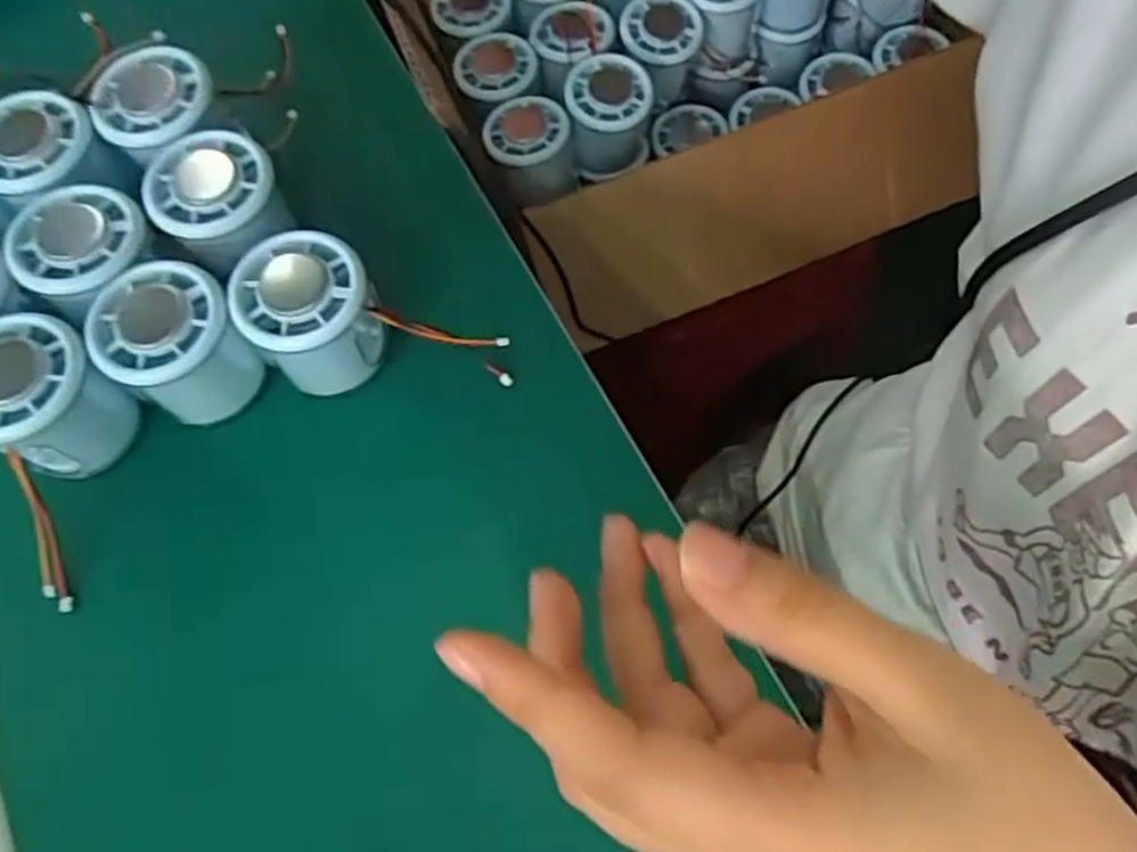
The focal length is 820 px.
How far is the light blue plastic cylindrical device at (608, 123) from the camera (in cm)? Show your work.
Endpoints: (604, 53), (604, 178)
Physical span ~ 8.7 cm
Span in the image = 178 - 53 = 125 px
Distance = focal length * physical span / span in the image = 820 * 8.7 / 125 = 57.1 cm
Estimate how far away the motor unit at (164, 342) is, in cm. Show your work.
Endpoints: (103, 289), (260, 390)
Physical span ~ 8.3 cm
Span in the image = sqrt((260 - 103)**2 + (390 - 289)**2) = 187 px
Distance = focal length * physical span / span in the image = 820 * 8.3 / 187 = 36.4 cm
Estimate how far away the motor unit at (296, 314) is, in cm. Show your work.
Endpoints: (306, 230), (307, 394)
Physical span ~ 7.3 cm
Span in the image = sqrt((307 - 306)**2 + (394 - 230)**2) = 164 px
Distance = focal length * physical span / span in the image = 820 * 7.3 / 164 = 36.5 cm
